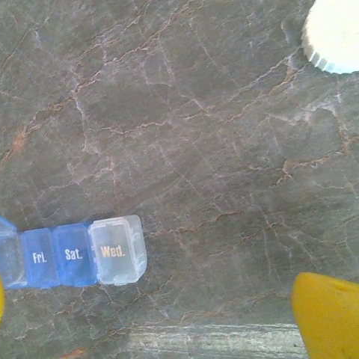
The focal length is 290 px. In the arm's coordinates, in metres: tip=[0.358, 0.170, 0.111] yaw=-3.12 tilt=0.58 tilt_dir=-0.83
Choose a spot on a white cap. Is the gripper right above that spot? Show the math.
White cap: pixel (343, 33)
Spot straight below the gripper: (207, 229)
Error right in the picture ≈ 0.067 m
Error up in the picture ≈ 0.102 m
Picture right, in the arm's axes = (cos(yaw), sin(yaw)) = (cos(-3.12), sin(-3.12)) = (-1.000, -0.022)
Picture up, in the arm's axes = (-sin(yaw), cos(yaw)) = (0.022, -1.000)
Move = error right × picture right + error up × picture up = 0.067 × (-1.000, -0.022) + 0.102 × (0.022, -1.000) = (-0.065, -0.103) m
New position = tip + move = (0.358, 0.170) + (-0.065, -0.103) = (0.293, 0.067) m
Distance to move = √((-0.065)² + (-0.103)²) = 0.122 m
Lined up (within 0.02 m)? 0.122 ≥ 0.02, so no
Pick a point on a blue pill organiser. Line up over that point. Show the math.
Blue pill organiser: pixel (72, 254)
Spot straight below the gripper: (207, 229)
Error right in the picture ≈ -0.081 m
Error up in the picture ≈ -0.018 m
Picture right, in the arm's axes = (cos(yaw), sin(yaw)) = (cos(-3.12), sin(-3.12)) = (-1.000, -0.022)
Picture up, in the arm's axes = (-sin(yaw), cos(yaw)) = (0.022, -1.000)
Move = error right × picture right + error up × picture up = -0.081 × (-1.000, -0.022) + (-0.018) × (0.022, -1.000) = (0.081, 0.020) m
New position = tip + move = (0.358, 0.170) + (0.081, 0.020) = (0.439, 0.190) m
Distance to move = √(0.081² + 0.020²) = 0.083 m
Lined up before the move (within 0.02 m)? 0.083 ≥ 0.02, so no
